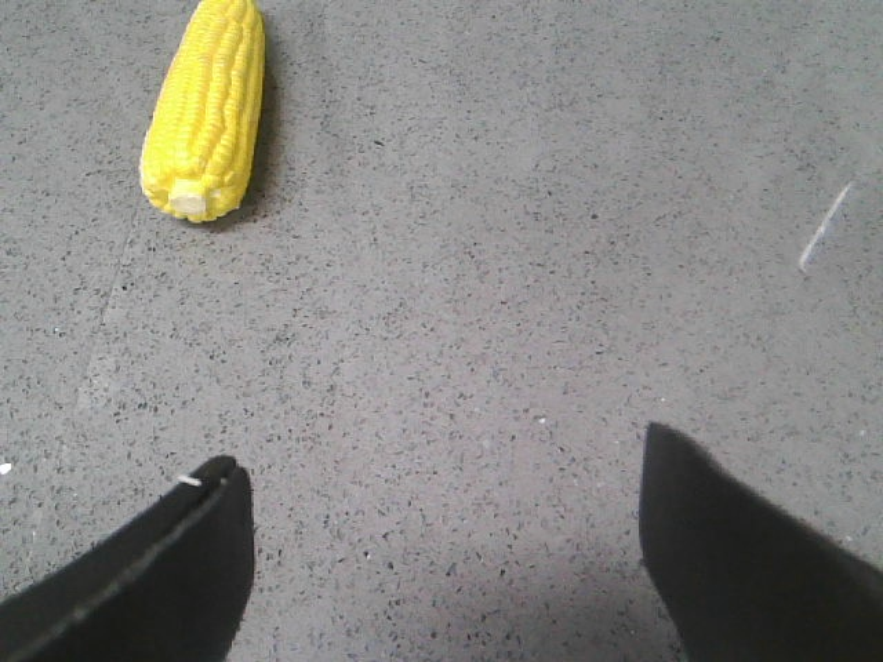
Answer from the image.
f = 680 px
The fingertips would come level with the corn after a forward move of 22.1 centimeters.
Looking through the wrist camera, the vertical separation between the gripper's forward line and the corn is 3.1 centimeters up.
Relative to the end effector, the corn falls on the left.
